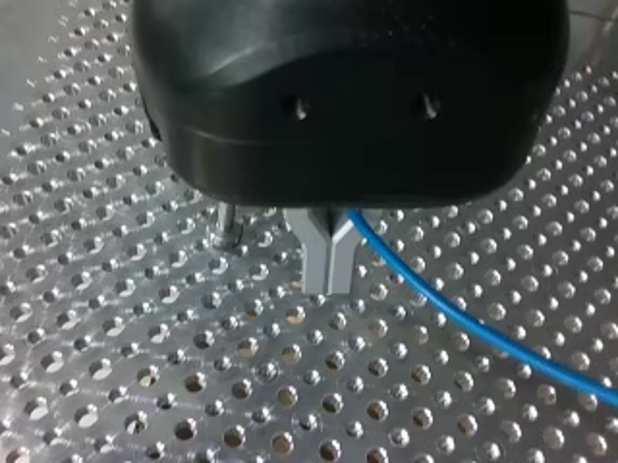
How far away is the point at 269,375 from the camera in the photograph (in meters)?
0.258

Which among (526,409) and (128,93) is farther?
(128,93)

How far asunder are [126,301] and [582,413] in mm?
215

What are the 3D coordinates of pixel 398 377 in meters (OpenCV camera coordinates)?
(0.041, 0.066, 0.267)

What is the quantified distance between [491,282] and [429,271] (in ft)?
0.109

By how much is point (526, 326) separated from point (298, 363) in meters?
0.118

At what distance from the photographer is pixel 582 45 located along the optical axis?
44.6 cm

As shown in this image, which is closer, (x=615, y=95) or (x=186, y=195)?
(x=186, y=195)

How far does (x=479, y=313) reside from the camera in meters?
0.295

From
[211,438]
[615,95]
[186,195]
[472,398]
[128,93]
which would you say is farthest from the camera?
[615,95]

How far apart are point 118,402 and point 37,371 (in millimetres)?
36

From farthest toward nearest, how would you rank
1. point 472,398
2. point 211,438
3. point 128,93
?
point 128,93 > point 472,398 > point 211,438

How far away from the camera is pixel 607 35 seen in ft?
1.509

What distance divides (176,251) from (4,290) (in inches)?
3.08

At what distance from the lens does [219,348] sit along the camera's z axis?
0.260m

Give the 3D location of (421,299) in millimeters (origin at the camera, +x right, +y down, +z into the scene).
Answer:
(56, 34, 292)

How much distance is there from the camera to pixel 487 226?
1.078 ft

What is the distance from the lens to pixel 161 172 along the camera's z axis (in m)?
0.311

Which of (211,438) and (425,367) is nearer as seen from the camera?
(211,438)

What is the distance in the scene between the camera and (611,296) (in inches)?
12.45

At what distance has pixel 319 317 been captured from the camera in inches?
10.93

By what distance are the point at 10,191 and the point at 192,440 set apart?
15.4cm

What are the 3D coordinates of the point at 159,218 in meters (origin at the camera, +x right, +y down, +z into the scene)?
(-0.075, -0.006, 0.293)
